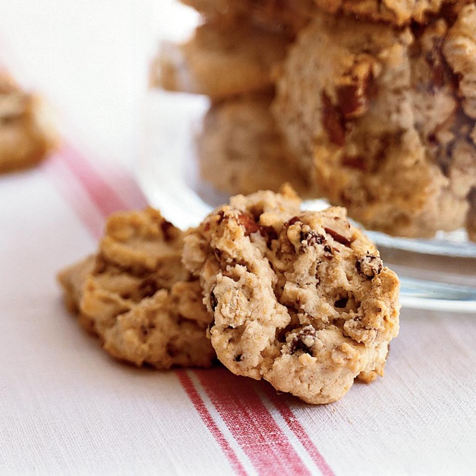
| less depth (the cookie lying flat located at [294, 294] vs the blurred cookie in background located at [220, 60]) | the cookie lying flat |
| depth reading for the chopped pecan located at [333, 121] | 0.332 m |
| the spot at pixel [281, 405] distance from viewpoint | 0.296 m |
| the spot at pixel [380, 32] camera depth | 0.319 m |
